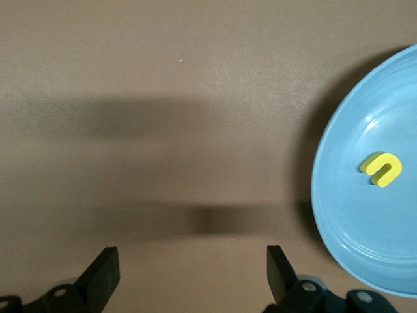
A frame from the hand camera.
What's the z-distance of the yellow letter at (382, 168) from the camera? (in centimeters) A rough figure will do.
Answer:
20 cm
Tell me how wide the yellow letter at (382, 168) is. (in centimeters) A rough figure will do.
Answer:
2 cm
